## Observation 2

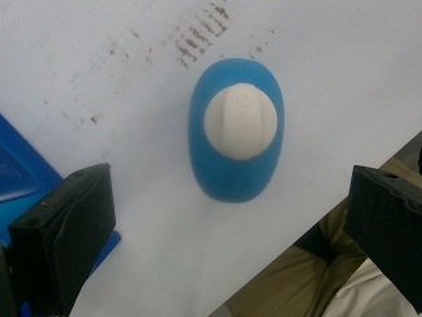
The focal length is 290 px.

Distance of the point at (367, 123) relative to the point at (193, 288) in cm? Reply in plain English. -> The 3D distance between the point at (193, 288) and the point at (367, 123) comes to 27.2 centimetres.
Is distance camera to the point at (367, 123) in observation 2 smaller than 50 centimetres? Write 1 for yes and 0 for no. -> 1
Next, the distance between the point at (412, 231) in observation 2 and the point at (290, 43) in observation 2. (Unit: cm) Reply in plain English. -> The Euclidean distance from the point at (412, 231) in observation 2 to the point at (290, 43) in observation 2 measures 27.4 centimetres.
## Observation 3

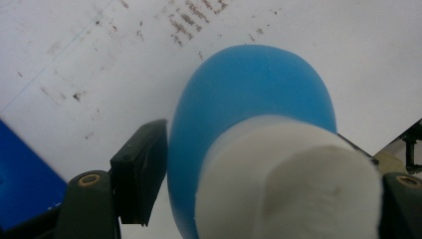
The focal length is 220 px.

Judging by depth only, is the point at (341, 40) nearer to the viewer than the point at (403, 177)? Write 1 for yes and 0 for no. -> 0
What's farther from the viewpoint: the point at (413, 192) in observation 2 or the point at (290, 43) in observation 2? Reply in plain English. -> In terms of distance to the camera, between the point at (413, 192) in observation 2 and the point at (290, 43) in observation 2 the larger belongs to the point at (290, 43) in observation 2.
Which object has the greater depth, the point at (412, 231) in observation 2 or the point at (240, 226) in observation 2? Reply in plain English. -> Of the point at (412, 231) in observation 2 and the point at (240, 226) in observation 2, the one with the larger depth is the point at (240, 226) in observation 2.
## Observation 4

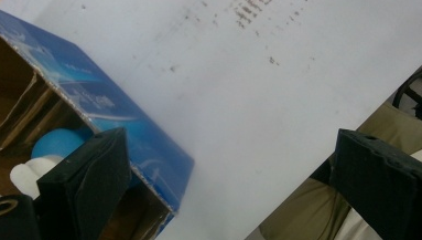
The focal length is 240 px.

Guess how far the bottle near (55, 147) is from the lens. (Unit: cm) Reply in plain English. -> The bottle near (55, 147) lies at roughly 18.4 centimetres from the camera.
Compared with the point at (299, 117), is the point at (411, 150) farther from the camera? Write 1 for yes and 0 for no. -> 1
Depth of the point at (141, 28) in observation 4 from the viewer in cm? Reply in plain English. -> The distance from the camera to the point at (141, 28) in observation 4 is 34.5 centimetres.
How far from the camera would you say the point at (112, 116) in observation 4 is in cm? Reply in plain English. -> Along the camera's viewing axis, the point at (112, 116) in observation 4 is 23.1 centimetres out.
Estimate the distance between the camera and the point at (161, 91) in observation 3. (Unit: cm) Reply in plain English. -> The point at (161, 91) in observation 3 lies at roughly 22.0 centimetres from the camera.
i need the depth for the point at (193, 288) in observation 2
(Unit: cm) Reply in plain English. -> From the look of it, the point at (193, 288) in observation 2 is 33.9 centimetres from the camera.
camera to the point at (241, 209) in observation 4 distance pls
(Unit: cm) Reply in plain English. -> The distance from the camera to the point at (241, 209) in observation 4 is 36.5 centimetres.
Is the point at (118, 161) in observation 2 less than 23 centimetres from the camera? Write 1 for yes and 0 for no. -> 0
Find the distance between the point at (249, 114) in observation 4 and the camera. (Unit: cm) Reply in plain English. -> The point at (249, 114) in observation 4 has a depth from the camera of 35.6 centimetres.
